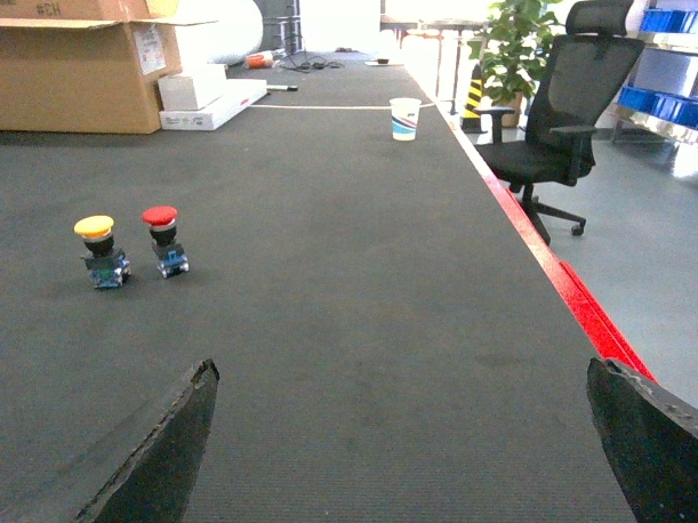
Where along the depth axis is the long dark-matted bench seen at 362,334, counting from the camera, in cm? The estimated depth of the long dark-matted bench seen at 362,334 from the camera is 46.4 cm.
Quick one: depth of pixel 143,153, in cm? The depth of pixel 143,153 is 101.8 cm.
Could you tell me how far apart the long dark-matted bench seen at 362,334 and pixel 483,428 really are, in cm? Measured point to point, the long dark-matted bench seen at 362,334 and pixel 483,428 are 15.3 cm apart.
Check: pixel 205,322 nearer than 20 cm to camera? No.
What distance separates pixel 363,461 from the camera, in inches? Looking through the camera, pixel 363,461 is about 13.1 in away.
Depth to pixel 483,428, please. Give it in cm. Pixel 483,428 is at a depth of 35.8 cm.
